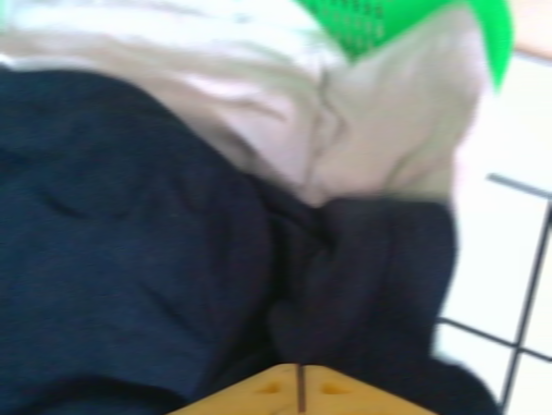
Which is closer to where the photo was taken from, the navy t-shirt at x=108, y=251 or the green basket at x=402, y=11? From the camera's viewpoint, the closer of the navy t-shirt at x=108, y=251 and the green basket at x=402, y=11 is the navy t-shirt.
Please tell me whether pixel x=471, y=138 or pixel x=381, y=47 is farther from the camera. Depth comparison of pixel x=471, y=138 and pixel x=381, y=47: the farther is pixel x=381, y=47.
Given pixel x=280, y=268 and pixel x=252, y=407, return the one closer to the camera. Depth-wise, of pixel x=280, y=268 and pixel x=252, y=407, the nearer is pixel x=252, y=407.
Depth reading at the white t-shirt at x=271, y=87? From the viewpoint of this photo, the white t-shirt at x=271, y=87 is 0.212 m away.
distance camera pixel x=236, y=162 Measured from the camera, pixel x=236, y=162 is 0.209 m away.
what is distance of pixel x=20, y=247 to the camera From the viewpoint of this photo, pixel x=20, y=247 is 0.203 m away.
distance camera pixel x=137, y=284 Measured from the camera, pixel x=137, y=284 is 0.197 m away.
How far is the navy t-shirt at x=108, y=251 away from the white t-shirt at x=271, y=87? The distance of the navy t-shirt at x=108, y=251 from the white t-shirt at x=271, y=87 is about 0.108 m.
